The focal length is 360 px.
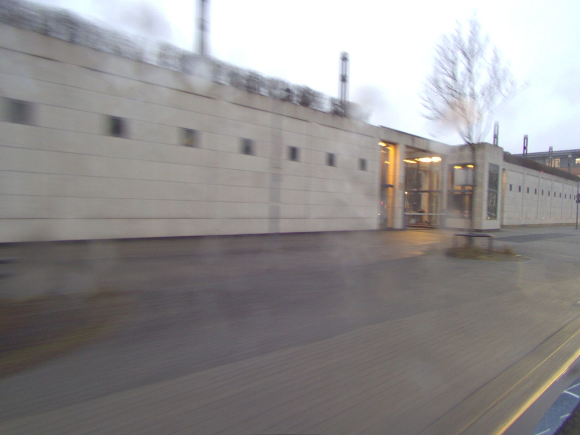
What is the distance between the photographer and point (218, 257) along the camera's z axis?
878 centimetres

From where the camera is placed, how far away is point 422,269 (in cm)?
847

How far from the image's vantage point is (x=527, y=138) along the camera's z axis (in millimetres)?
39171

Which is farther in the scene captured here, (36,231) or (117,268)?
(36,231)

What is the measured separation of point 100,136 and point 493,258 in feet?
40.1

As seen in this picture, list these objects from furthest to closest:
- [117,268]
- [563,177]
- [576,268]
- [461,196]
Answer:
1. [563,177]
2. [461,196]
3. [576,268]
4. [117,268]

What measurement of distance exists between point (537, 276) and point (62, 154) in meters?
12.5

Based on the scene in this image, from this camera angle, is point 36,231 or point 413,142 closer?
point 36,231

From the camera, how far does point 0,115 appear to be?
9088mm

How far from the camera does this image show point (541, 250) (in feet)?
44.3

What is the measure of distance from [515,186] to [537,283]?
30.1 metres

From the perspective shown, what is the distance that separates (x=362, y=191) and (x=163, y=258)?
492 inches

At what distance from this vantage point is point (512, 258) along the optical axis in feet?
35.6

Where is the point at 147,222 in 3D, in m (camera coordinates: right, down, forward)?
(-4.61, 0.14, 11.60)

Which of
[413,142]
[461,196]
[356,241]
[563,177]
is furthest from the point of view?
[563,177]

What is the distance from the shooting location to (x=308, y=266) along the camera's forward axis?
805 centimetres

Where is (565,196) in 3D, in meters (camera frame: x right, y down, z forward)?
(33.45, -2.49, 44.08)

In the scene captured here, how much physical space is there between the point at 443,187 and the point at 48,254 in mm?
23532

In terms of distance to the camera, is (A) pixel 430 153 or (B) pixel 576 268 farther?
(A) pixel 430 153

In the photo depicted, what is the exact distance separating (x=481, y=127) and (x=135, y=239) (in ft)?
39.5

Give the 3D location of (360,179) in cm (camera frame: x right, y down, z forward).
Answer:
(361, -189, 1855)

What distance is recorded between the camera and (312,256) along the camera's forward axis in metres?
9.55

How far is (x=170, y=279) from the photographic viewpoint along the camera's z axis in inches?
477
